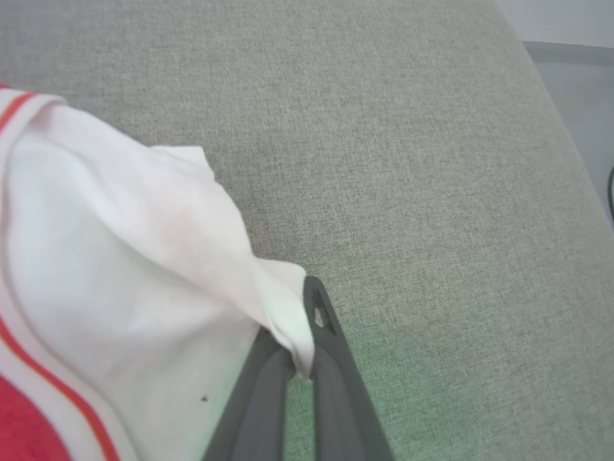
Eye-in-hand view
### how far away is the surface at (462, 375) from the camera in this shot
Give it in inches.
5.2 in

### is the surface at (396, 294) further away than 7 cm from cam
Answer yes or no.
Yes

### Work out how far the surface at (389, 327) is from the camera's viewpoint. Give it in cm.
13.3 cm

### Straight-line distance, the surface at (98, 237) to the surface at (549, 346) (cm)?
19.5 cm

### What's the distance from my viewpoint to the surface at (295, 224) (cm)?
14.4 cm

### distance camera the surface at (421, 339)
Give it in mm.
134 mm

